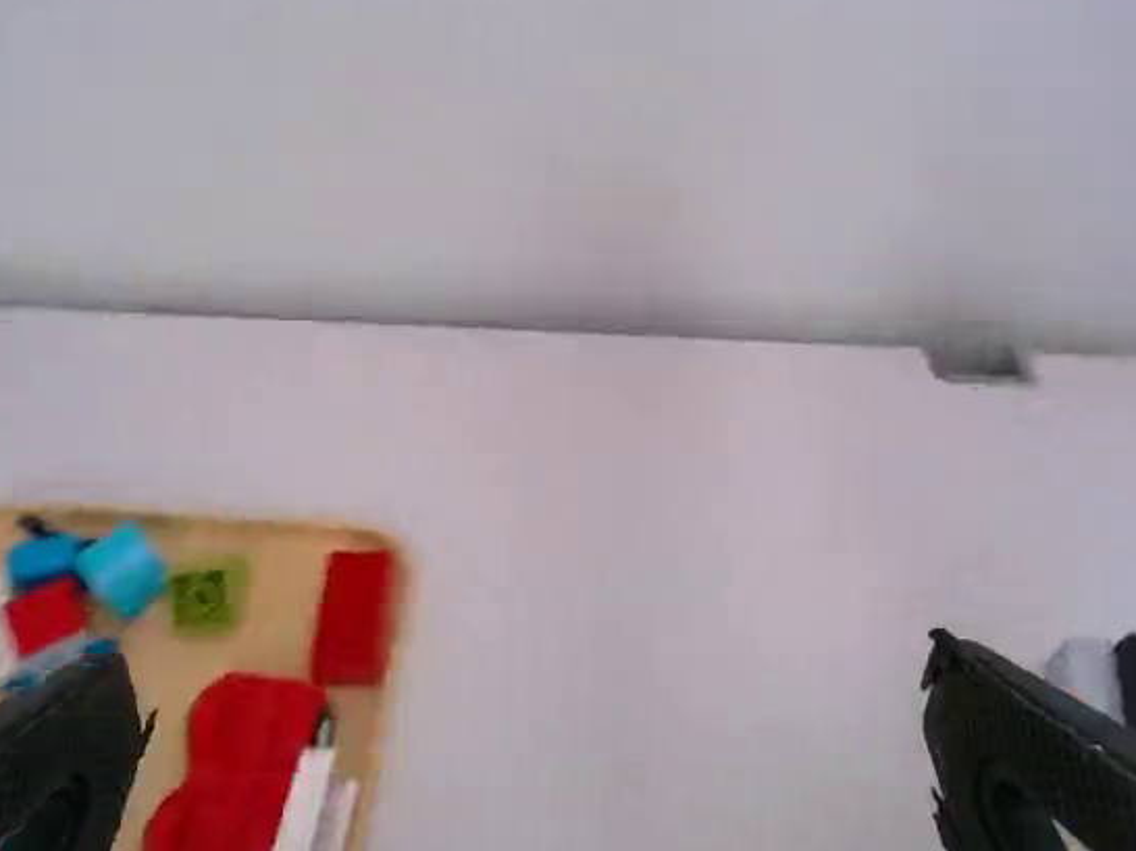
A ruler laid along the red brick would read about 7 centimetres.
The red brick is approximately 4 centimetres in width.
The Euclidean distance from the tan tray seen at x=240, y=529 to the red brick seen at x=352, y=616 measures 10 centimetres.
In camera coordinates, the tan tray has a depth of 46 centimetres.
